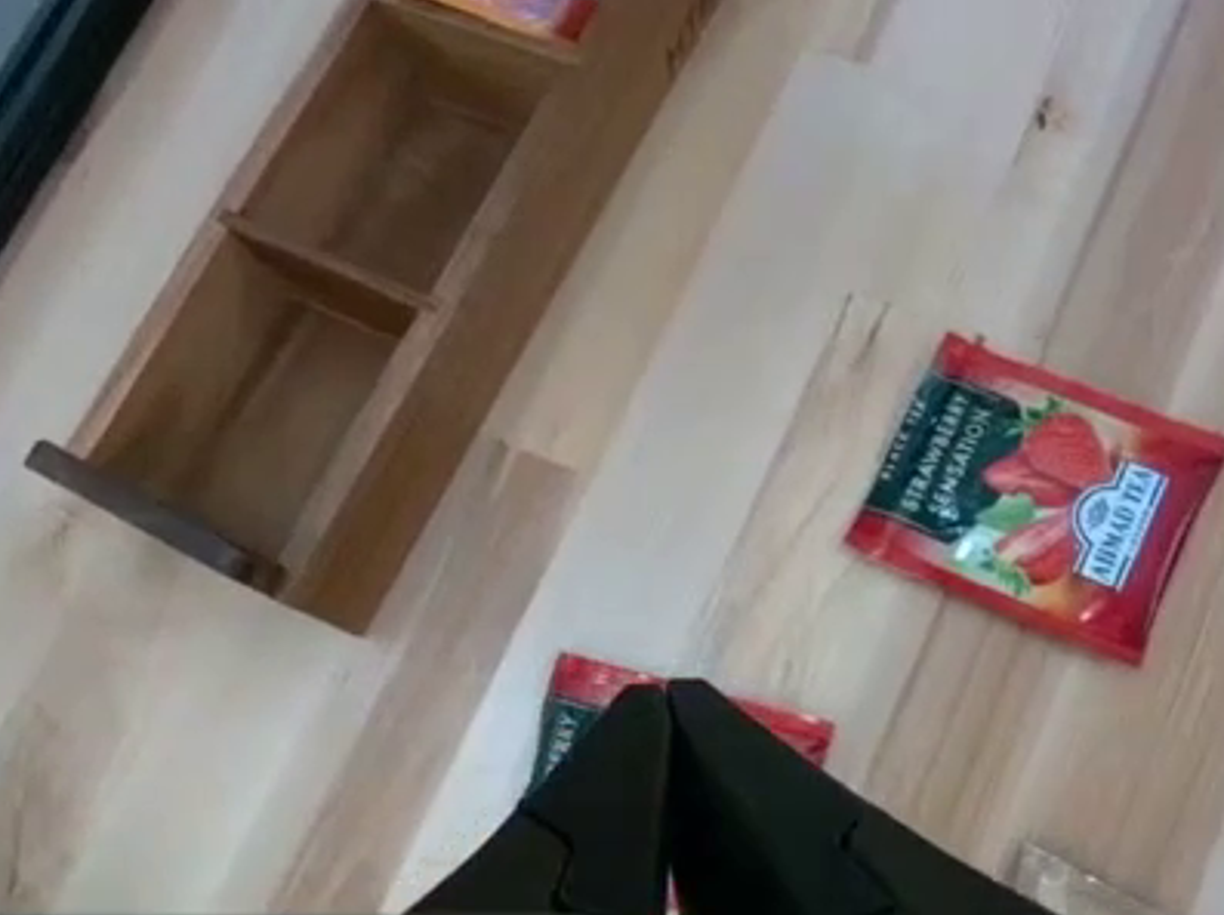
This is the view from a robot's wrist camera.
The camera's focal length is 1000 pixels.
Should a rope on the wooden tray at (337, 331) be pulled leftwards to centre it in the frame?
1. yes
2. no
2
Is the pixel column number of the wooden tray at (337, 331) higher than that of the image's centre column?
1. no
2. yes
1
